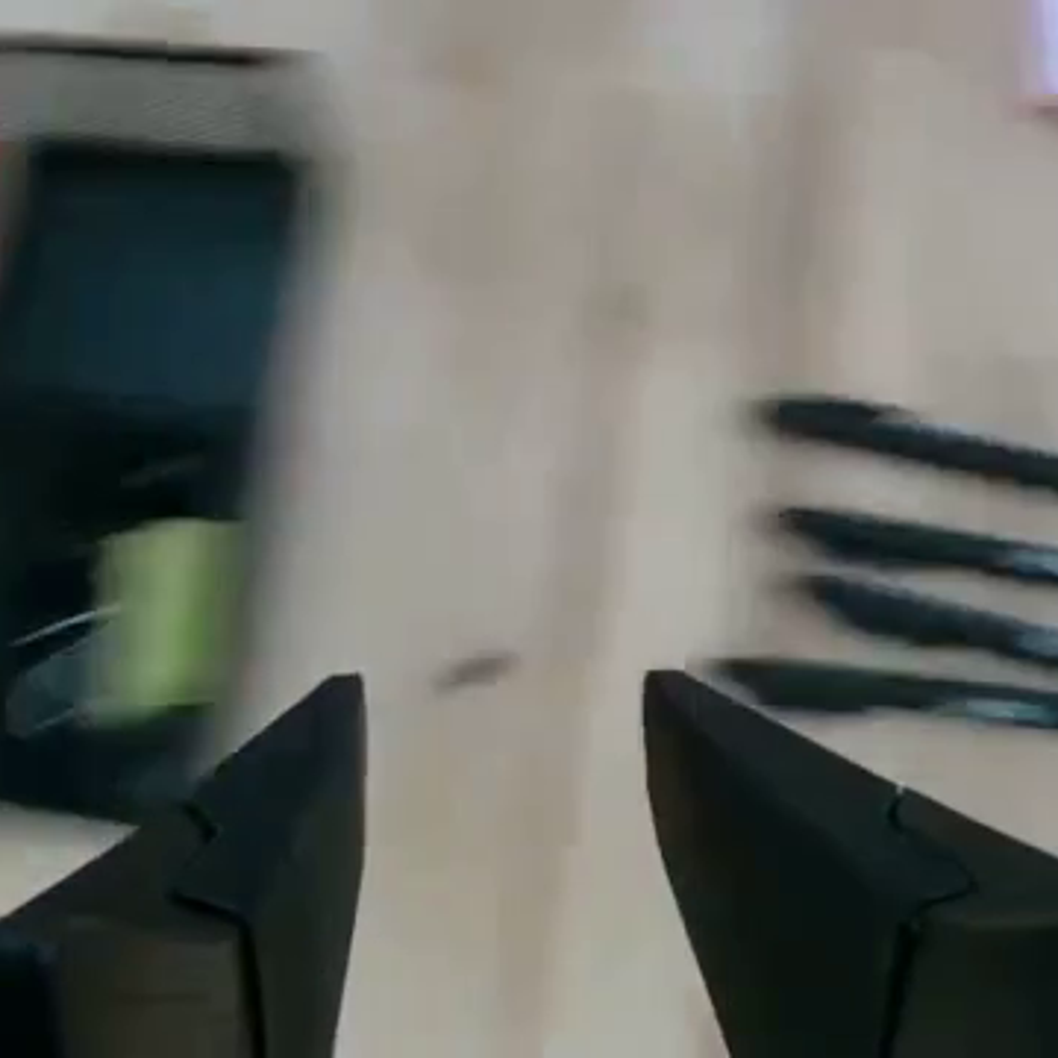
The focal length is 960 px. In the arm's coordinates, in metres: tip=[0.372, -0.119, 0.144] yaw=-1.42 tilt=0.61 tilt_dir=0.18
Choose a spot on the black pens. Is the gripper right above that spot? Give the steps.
Black pens: at (1035, 574)
Spot straight below the gripper: (462, 758)
Offset right in the picture: about 0.157 m
Offset up in the picture: about 0.047 m
Picture right, in the arm's axes = (cos(yaw), sin(yaw)) = (cos(-1.42), sin(-1.42)) = (0.150, -0.989)
Picture up, in the arm's axes = (-sin(yaw), cos(yaw)) = (0.989, 0.150)
Move = offset right * picture right + offset up * picture up = 0.157 * (0.150, -0.989) + 0.047 * (0.989, 0.150) = (0.070, -0.148) m
Goal = tip + move = (0.372, -0.119) + (0.070, -0.148) = (0.442, -0.267) m
Length of the move = sqrt(0.070^2 + (-0.148)^2) = 0.164 m
Lined up (within 0.02 m)? 0.164 >= 0.02, so no
